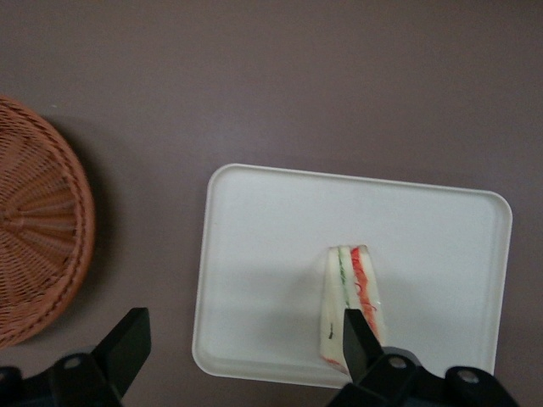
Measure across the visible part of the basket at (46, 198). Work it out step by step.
Physical span: about 22.1 cm
Edge pixels: (47, 123), (47, 325)
Span in the image = 325 - 123 = 202 px
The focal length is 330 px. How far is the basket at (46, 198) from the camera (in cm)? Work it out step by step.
Distance = focal length * physical span / span in the image = 330 * 22.1 / 202 = 36.1 cm
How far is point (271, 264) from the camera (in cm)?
41.4
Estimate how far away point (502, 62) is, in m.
0.410
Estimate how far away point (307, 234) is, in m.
0.413
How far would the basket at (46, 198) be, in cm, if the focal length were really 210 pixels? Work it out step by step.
Distance = focal length * physical span / span in the image = 210 * 22.1 / 202 = 23.0 cm
